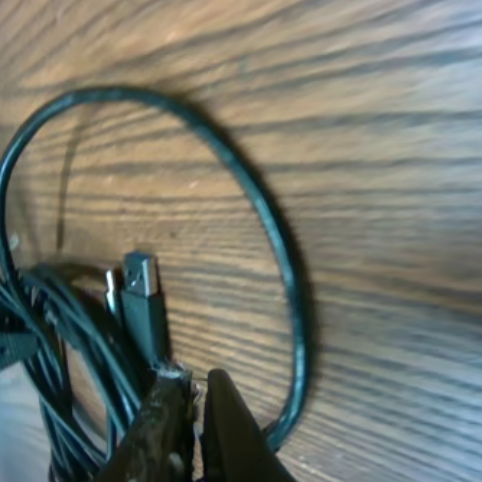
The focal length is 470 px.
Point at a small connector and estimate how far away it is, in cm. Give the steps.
Pixel: (142, 296)
Opposite edges: (134, 253), (152, 365)
Size in the image = sqrt((152 - 134)^2 + (365 - 253)^2) = 113 px
True size: about 4.0 cm
Distance = focal length * true size / size in the image = 470 * 4.0 / 113 = 16.6 cm
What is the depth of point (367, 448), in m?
0.115
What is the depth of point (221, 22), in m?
0.110
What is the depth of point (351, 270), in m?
0.104
